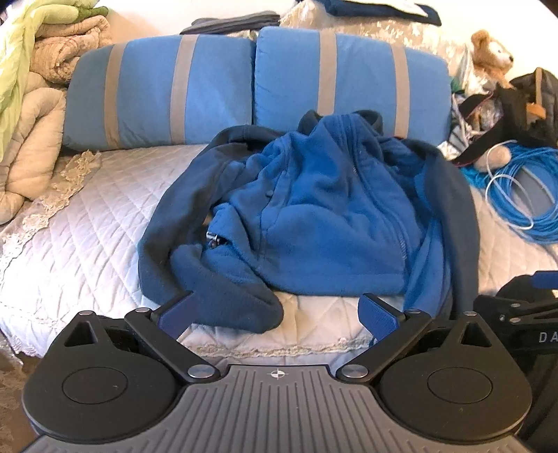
From the lens, the fleece jacket at x=314, y=216 is about 33.9cm away.
Seen from the camera, point x=459, y=178 lies at a depth of 34.9cm.
Of point x=60, y=259 and the bed at x=87, y=223, the one sitting further away is the bed at x=87, y=223.
The camera sees point x=215, y=175 at a depth of 37.0cm.
Weighing point x=382, y=354 against point x=204, y=54 for camera distance, the nearer is point x=382, y=354.
